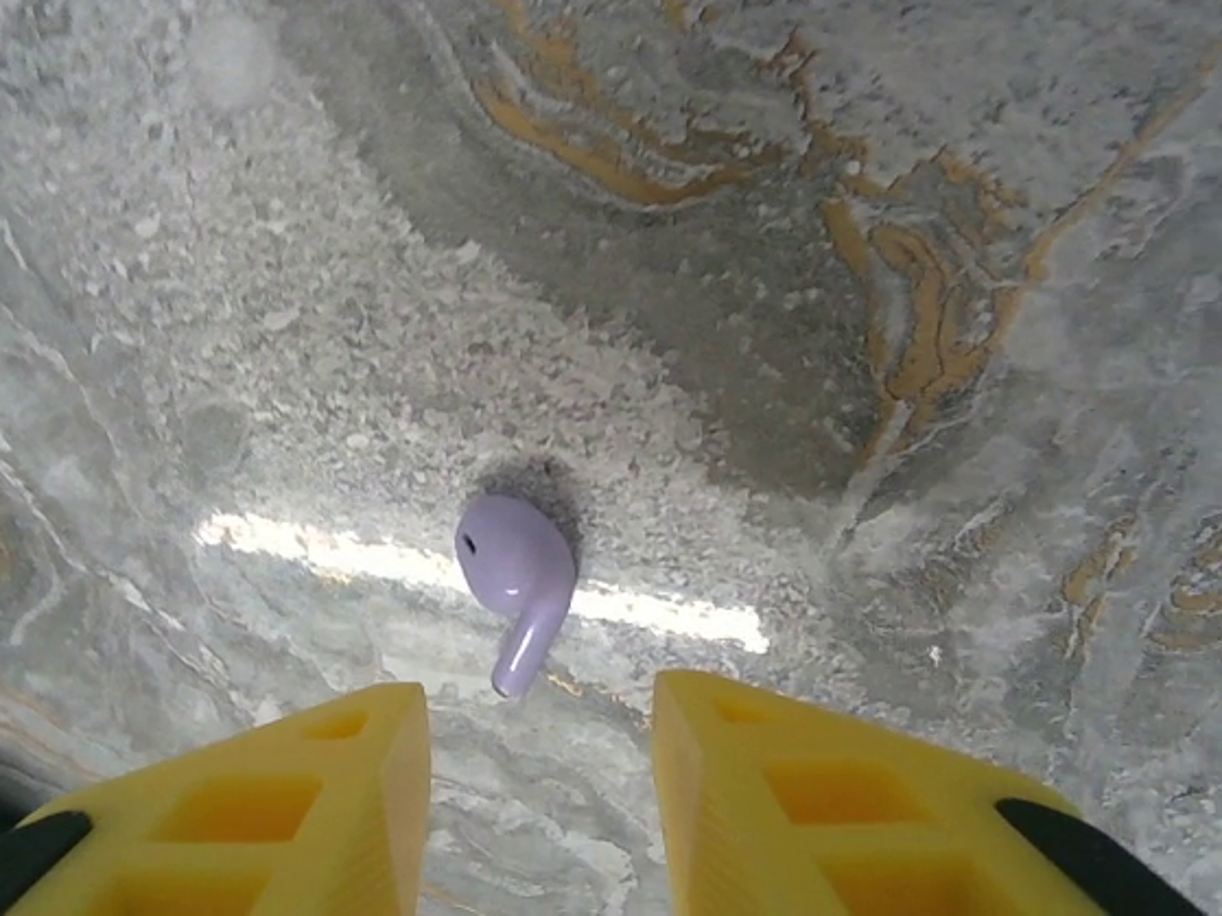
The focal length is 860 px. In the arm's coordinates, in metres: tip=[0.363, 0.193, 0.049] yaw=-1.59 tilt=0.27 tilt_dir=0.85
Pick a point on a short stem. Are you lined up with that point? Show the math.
Short stem: pixel (530, 648)
Spot straight below the gripper: (581, 585)
Error right in the picture ≈ -0.007 m
Error up in the picture ≈ -0.010 m
Picture right, in the arm's axes = (cos(yaw), sin(yaw)) = (cos(-1.59), sin(-1.59)) = (-0.019, -1.000)
Picture up, in the arm's axes = (-sin(yaw), cos(yaw)) = (1.000, -0.019)
Move = error right × picture right + error up × picture up = -0.007 × (-0.019, -1.000) + (-0.010) × (1.000, -0.019) = (-0.010, 0.007) m
Goal = tip + move = (0.363, 0.193) + (-0.010, 0.007) = (0.353, 0.200) m
Length of the move = √((-0.010)² + 0.007²) = 0.012 m
Lined up (within 0.02 m)? 0.012 < 0.02, so yes
